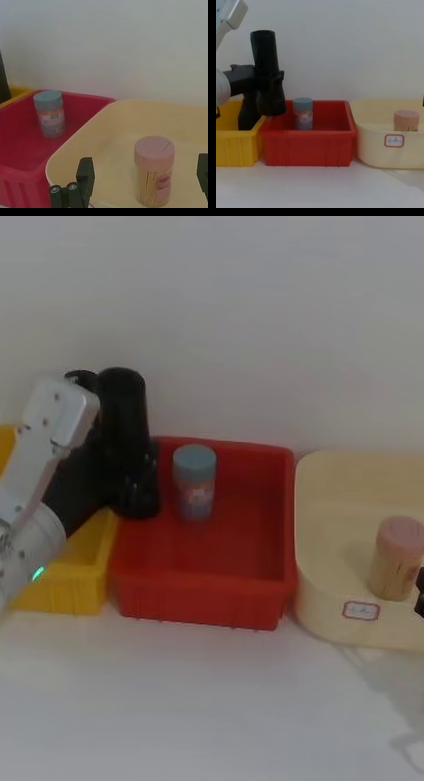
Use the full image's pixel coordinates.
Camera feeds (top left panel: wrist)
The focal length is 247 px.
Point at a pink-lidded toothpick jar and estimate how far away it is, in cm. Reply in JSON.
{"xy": [153, 170], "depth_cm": 28.9}
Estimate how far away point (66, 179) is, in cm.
30.3
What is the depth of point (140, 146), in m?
0.304
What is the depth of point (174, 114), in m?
0.428
